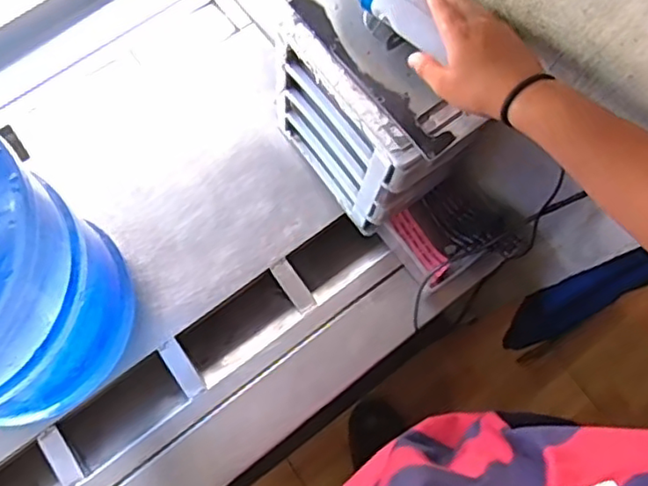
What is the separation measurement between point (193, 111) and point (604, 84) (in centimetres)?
56.3

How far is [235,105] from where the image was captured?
0.881 metres

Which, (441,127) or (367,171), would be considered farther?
(367,171)

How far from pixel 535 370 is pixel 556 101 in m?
1.044

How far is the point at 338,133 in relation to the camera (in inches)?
27.45

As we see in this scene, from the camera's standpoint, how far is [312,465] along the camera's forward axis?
1.316m

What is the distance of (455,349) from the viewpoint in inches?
55.49

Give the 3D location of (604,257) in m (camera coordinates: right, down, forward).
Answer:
(0.318, 0.012, 0.721)

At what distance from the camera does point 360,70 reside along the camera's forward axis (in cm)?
62.6

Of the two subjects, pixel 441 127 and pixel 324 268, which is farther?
pixel 324 268

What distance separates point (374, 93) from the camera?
24.38 inches

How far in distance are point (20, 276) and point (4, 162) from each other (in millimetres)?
95

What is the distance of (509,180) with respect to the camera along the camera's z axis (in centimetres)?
79.5

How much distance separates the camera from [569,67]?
0.554 metres

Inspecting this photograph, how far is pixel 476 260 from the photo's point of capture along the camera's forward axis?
778 millimetres

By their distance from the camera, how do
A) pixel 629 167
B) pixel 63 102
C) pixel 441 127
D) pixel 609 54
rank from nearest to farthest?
pixel 629 167 < pixel 609 54 < pixel 441 127 < pixel 63 102

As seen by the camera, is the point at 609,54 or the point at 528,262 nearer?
the point at 609,54

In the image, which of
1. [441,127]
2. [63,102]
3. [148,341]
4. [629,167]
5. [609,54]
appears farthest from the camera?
[63,102]

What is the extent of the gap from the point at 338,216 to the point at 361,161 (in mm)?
167

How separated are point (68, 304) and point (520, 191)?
0.545 m

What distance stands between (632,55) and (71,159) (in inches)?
27.70

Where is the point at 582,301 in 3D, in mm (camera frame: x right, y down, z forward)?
(350, 75, 867)

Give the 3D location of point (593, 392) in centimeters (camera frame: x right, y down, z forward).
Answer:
(57.9, 31.4, 140.2)
